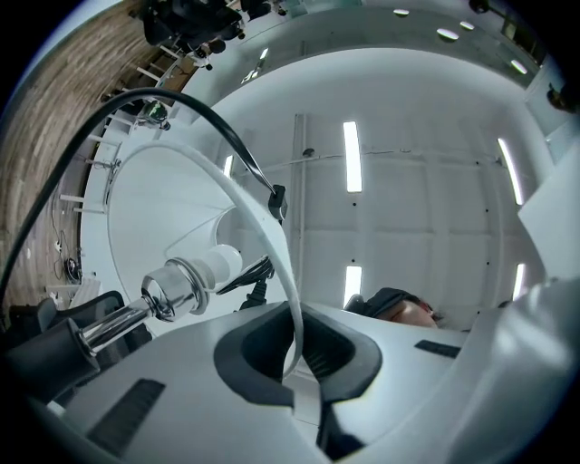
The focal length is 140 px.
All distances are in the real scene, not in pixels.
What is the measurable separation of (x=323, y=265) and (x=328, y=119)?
10.837 ft

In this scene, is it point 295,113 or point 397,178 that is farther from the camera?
point 295,113

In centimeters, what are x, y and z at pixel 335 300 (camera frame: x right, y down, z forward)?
(88.2, 132.2, 250.0)

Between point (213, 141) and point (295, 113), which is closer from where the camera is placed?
point (295, 113)

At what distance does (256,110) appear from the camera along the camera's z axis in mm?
2650

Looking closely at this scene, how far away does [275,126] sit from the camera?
299.6 centimetres

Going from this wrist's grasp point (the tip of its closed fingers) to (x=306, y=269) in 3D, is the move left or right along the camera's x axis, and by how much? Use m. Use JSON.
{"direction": "right", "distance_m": 0.308}

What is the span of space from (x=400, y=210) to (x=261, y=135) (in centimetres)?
372.0

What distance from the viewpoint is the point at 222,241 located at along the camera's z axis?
11.615 ft

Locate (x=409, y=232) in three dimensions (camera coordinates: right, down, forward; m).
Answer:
(2.173, -0.028, 2.076)

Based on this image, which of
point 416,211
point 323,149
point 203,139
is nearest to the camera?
point 416,211

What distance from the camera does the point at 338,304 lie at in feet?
8.123

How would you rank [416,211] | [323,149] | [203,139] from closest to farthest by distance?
[416,211]
[323,149]
[203,139]

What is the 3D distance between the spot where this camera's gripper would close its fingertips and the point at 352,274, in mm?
1793

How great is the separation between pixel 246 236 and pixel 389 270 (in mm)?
3148

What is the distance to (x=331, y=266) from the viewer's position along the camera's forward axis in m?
2.571

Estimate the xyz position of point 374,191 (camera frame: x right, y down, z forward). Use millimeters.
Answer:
(1596, -811, 2331)

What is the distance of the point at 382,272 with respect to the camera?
222.0cm

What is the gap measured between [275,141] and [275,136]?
17.7 cm

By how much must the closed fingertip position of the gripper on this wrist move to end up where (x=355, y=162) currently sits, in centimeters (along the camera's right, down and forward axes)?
(86.6, -102.4, 153.2)

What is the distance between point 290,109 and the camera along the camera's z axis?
2.647m

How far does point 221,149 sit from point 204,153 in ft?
1.722

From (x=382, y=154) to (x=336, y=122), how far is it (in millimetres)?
1259

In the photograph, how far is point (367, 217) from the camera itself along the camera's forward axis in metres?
2.369

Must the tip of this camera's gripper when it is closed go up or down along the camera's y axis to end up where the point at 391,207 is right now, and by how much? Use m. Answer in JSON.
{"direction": "up", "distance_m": 0.540}

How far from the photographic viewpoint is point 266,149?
3.061m
